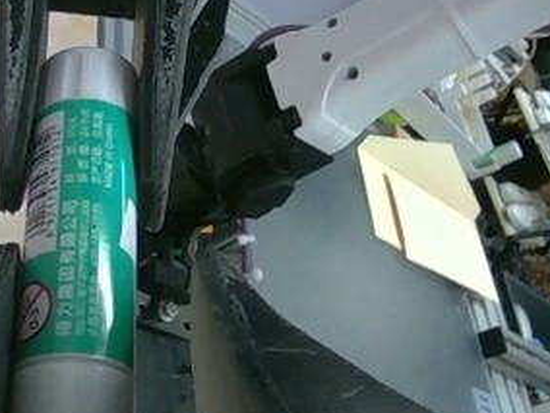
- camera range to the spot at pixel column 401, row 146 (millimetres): 994
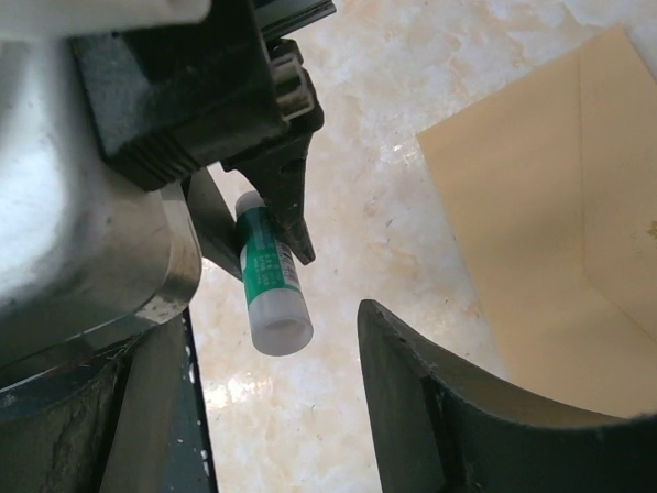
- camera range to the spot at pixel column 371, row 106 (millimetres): 313
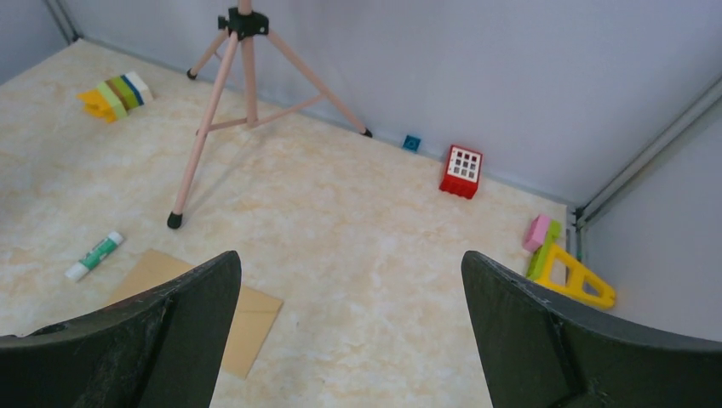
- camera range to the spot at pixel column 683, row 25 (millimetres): 476
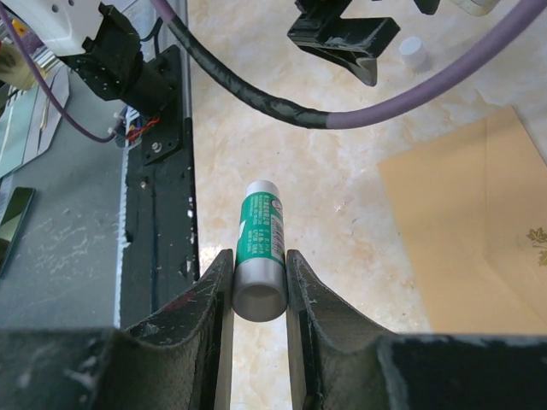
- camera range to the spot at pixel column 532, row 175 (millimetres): 260
